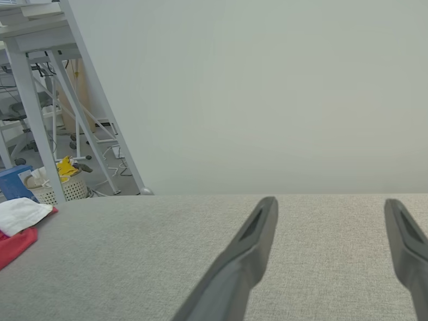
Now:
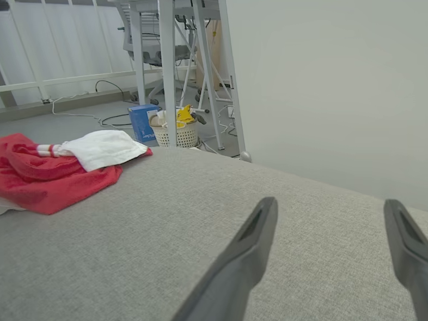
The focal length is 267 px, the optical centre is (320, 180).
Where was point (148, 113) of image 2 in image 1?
[21, 175]
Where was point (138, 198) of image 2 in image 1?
[64, 244]
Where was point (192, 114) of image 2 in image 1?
[74, 165]
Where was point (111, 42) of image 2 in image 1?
out of view
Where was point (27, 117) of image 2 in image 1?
out of view
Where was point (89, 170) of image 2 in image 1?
[11, 235]
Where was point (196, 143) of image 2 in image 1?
[87, 193]
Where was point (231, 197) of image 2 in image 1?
[143, 222]
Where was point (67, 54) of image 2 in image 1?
out of view
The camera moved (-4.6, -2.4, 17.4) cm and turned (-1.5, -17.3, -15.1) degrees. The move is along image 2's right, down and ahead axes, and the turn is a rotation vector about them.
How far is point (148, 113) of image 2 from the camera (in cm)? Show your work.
In image 1: (21, 175)
Lens distortion: too large to triangulate
Depth ≈ 152.8 cm
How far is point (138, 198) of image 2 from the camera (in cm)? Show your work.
In image 1: (64, 244)
Lens distortion: too large to triangulate
Depth ≈ 32.3 cm
